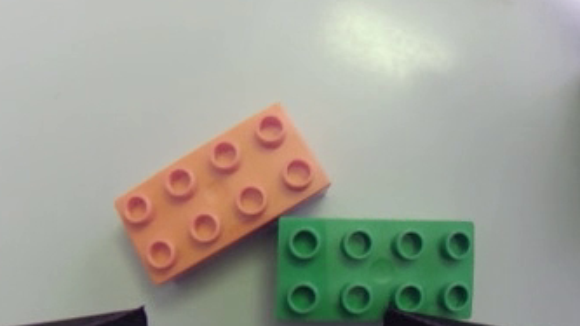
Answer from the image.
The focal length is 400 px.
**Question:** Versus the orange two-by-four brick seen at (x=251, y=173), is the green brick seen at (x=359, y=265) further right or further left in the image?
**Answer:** right

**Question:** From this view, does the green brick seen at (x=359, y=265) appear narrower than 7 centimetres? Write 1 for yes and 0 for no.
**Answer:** 1

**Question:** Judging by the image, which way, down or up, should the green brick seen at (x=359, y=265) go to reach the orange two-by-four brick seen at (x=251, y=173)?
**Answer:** up

